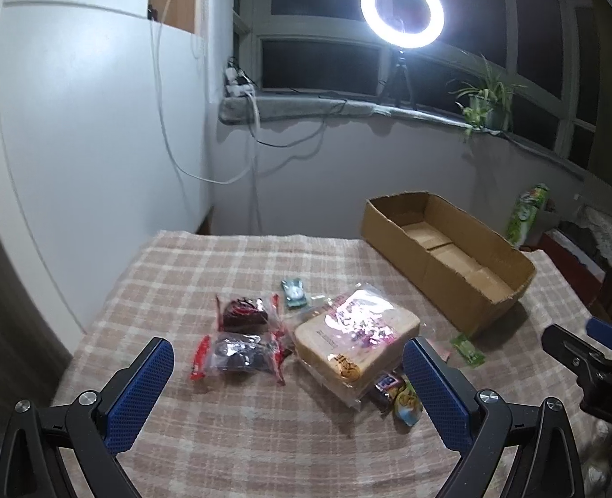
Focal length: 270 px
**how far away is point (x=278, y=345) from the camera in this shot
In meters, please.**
~0.253 m

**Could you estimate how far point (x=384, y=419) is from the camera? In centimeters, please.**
~19.8 cm

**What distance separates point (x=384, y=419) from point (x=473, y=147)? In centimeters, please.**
~85.6 cm

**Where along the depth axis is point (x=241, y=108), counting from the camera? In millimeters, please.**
~661 mm

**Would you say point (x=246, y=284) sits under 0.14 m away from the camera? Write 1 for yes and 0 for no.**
0

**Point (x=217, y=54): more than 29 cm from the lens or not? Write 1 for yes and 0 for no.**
1

